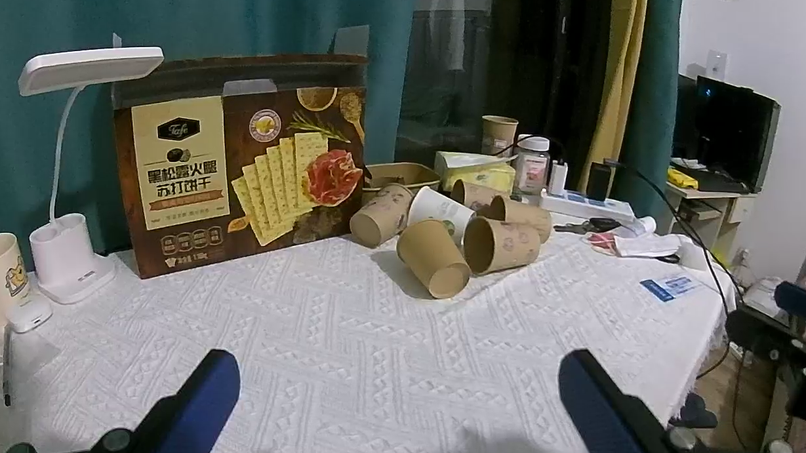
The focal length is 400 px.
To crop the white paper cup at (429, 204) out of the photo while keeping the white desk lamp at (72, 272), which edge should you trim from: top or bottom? top
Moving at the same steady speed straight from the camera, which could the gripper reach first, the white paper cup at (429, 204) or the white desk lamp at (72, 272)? the white desk lamp
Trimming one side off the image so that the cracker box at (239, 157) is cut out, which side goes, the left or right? left
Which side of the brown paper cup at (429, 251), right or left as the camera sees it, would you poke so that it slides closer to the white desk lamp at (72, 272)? right
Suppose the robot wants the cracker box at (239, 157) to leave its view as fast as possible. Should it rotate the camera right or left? right
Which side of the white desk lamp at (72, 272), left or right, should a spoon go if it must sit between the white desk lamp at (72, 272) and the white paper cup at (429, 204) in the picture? right
